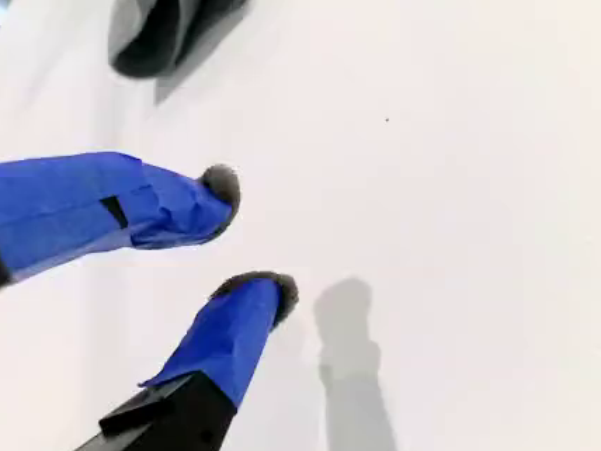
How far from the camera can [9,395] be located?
0.33m

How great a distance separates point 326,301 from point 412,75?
0.06 m

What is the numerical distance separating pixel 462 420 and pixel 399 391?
17 mm

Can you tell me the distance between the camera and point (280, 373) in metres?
0.17

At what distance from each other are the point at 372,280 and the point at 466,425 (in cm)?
4.3

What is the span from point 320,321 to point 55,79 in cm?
39.0

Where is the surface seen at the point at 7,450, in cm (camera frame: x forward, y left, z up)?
(31.1, 14.1, -10.8)

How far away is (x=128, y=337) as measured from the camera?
24.8 cm

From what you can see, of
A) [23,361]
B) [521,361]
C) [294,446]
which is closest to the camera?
[521,361]

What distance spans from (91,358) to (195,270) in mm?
78

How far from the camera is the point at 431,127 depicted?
15.3 cm

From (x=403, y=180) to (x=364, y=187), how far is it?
0.54 inches

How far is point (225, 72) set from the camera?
0.25 metres

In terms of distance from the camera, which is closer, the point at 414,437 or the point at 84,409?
the point at 414,437

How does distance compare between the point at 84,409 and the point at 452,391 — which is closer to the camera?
the point at 452,391

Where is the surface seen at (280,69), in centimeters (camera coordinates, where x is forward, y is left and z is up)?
(22.0, 0.7, 5.4)

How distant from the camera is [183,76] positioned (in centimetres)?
28.2

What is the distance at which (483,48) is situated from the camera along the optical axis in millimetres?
147

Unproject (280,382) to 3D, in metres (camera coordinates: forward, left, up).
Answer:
(0.169, 0.005, -0.042)

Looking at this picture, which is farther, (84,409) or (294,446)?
(84,409)

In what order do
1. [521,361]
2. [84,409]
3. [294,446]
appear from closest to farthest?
1. [521,361]
2. [294,446]
3. [84,409]

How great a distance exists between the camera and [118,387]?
24.1 centimetres

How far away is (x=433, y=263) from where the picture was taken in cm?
14.0
